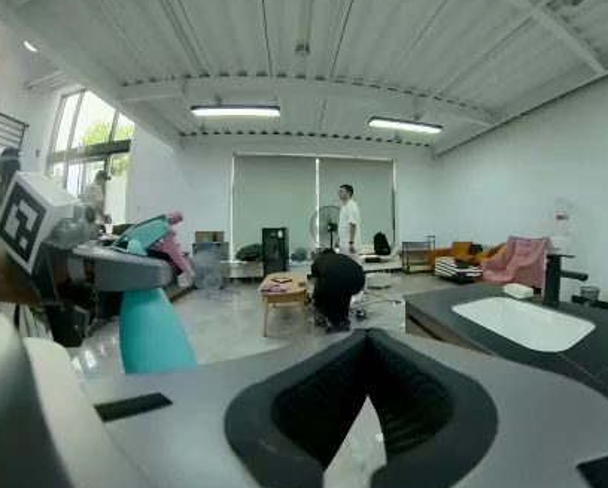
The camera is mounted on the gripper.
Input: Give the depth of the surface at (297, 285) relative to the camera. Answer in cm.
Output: 245.6 cm, roughly.
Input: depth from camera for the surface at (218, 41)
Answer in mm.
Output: It's roughly 1838 mm from the lens.
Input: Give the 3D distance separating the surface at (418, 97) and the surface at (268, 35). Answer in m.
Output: 2.119 m
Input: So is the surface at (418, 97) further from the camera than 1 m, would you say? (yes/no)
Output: Yes.
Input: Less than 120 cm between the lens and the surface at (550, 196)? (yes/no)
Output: No.
